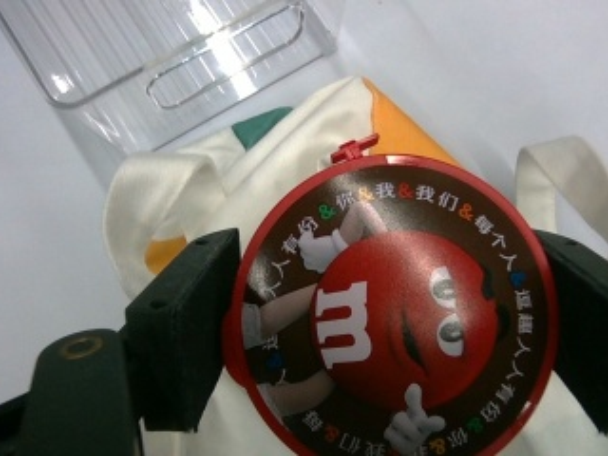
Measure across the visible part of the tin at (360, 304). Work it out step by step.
True size: about 6.2 cm
Edge pixels: (232, 304), (555, 304)
Size in pixels = 555 - 232 = 323 px
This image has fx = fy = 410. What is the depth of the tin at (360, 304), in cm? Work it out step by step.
Depth = focal length * true size / size in pixels = 410 * 6.2 / 323 = 7.9 cm
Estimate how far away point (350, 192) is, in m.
0.079
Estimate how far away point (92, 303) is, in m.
0.226
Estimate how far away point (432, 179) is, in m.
0.079
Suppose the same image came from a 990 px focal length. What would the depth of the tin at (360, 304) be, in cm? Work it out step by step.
Depth = focal length * true size / size in pixels = 990 * 6.2 / 323 = 19.0 cm
